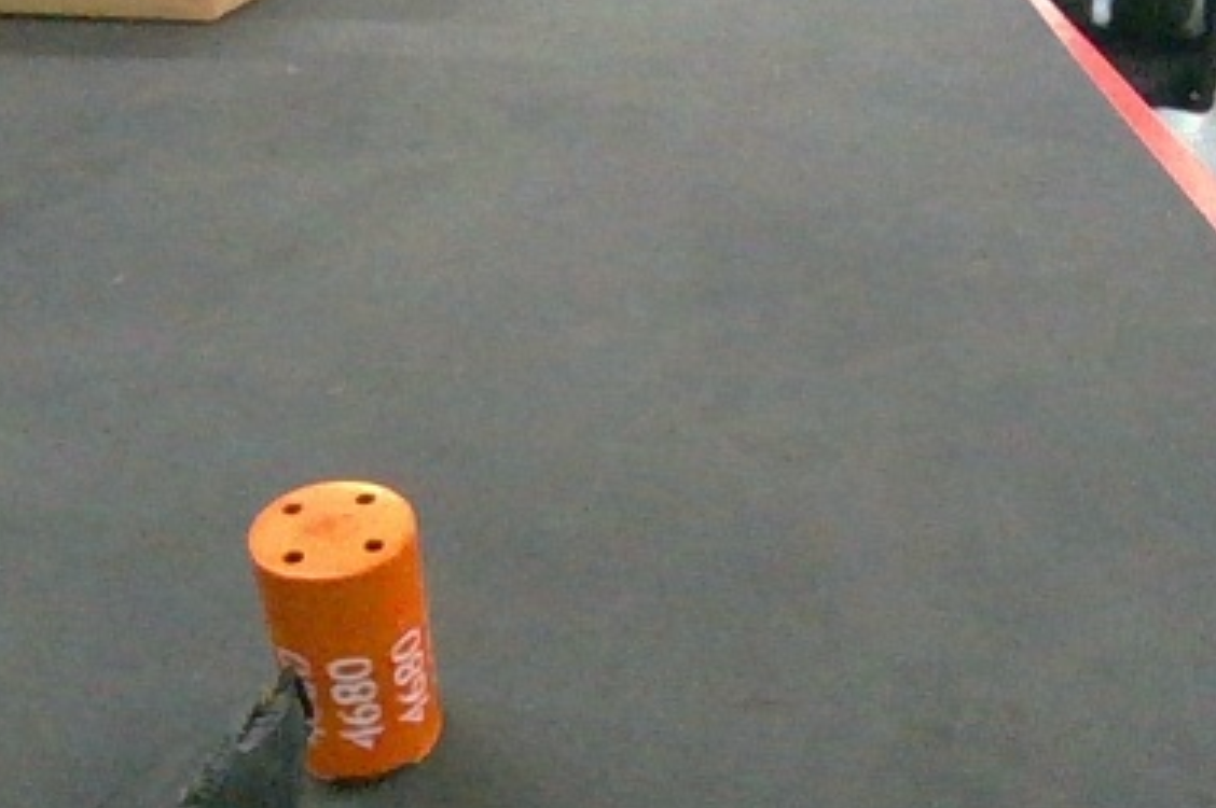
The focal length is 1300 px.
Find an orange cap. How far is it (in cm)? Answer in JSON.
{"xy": [334, 544], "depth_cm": 35.7}
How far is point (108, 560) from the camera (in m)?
0.483
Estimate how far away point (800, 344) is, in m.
0.656
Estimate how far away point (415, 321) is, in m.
0.666
